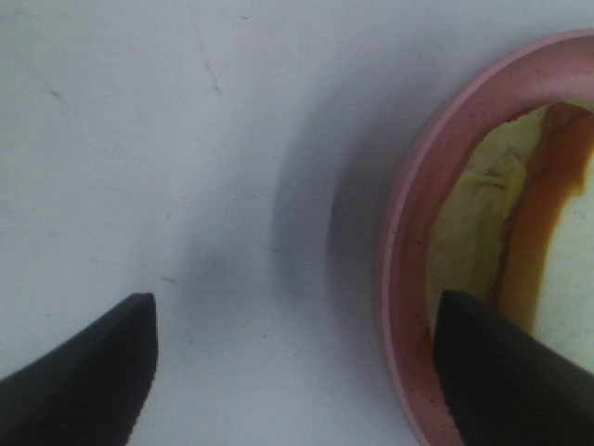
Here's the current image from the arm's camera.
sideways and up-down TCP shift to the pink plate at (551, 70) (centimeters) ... right 11, up 5
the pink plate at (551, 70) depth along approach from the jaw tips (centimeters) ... 10
